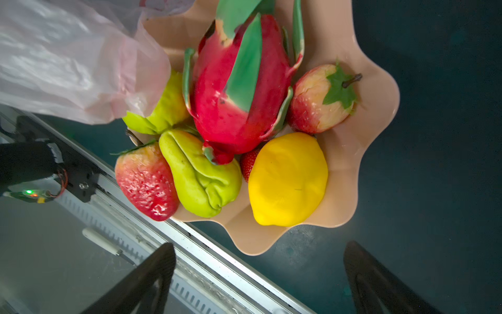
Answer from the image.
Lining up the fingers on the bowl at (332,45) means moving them 7.0 cm to the right and 9.7 cm up.
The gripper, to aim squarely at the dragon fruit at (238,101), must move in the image up.
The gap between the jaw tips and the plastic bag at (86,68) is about 12.0 cm.
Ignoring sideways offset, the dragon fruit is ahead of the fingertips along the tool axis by 7.3 cm.
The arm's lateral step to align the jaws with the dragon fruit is 1.2 cm to the left.
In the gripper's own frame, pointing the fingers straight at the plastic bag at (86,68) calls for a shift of 8.1 cm to the left and 8.3 cm up.
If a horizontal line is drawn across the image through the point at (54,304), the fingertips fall above it.
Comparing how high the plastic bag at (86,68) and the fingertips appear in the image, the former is higher.
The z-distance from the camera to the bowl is 15.8 cm.
